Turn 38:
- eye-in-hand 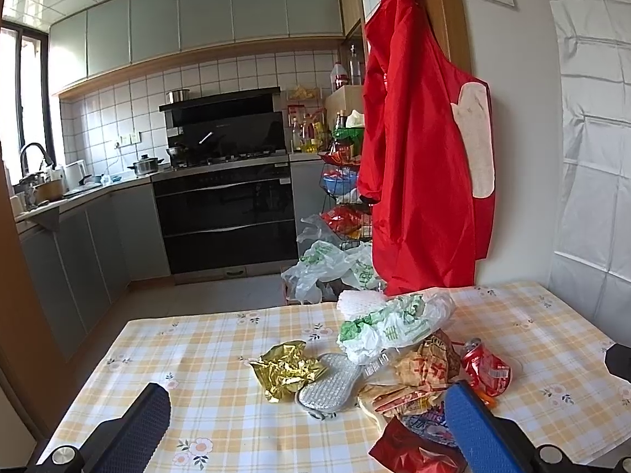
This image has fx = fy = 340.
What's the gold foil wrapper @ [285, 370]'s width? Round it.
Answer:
11 cm
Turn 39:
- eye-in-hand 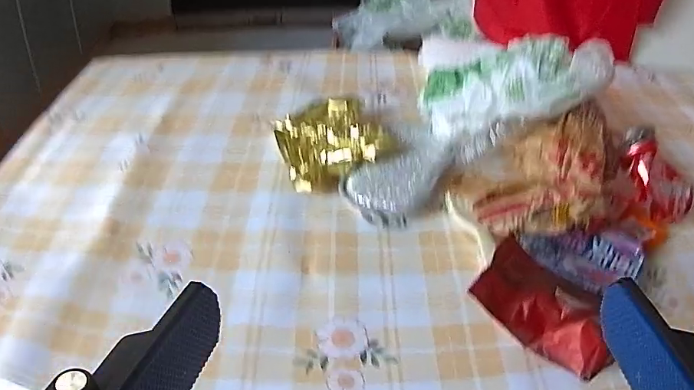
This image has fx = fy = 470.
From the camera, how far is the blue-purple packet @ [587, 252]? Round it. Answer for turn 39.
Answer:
40 cm
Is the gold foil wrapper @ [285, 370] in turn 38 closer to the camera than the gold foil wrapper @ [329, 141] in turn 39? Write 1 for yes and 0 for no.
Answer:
0
